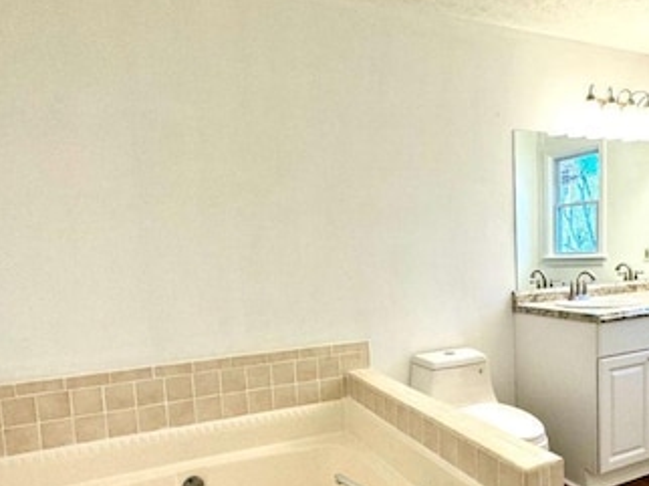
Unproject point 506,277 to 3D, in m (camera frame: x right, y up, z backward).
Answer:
(1.01, -0.19, -2.66)

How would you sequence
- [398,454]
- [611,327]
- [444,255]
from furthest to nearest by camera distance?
[444,255]
[611,327]
[398,454]

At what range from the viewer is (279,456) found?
82.2 inches

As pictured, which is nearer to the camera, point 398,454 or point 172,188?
point 398,454

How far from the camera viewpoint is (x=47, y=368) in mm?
2017

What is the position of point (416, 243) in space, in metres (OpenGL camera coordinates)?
(0.47, -0.01, -2.49)

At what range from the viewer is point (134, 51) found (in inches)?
83.9

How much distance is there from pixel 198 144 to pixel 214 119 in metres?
0.12

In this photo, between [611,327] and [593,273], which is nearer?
[611,327]

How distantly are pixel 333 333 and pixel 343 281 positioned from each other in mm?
245

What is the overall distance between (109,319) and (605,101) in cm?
280

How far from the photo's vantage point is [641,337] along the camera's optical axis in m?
2.19

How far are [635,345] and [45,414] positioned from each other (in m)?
2.47

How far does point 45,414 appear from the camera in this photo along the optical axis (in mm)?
1985

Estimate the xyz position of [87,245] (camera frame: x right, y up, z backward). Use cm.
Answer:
(-84, -3, -207)

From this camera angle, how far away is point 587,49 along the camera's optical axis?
9.39ft

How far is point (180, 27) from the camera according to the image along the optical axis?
2193mm

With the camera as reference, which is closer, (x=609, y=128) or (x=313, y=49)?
(x=313, y=49)

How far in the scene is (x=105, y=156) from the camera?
82.4 inches

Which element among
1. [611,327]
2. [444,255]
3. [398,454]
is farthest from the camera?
[444,255]

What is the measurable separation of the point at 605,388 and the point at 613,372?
0.29 ft

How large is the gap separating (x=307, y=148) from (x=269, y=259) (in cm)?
51

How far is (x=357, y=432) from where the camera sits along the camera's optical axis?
215cm
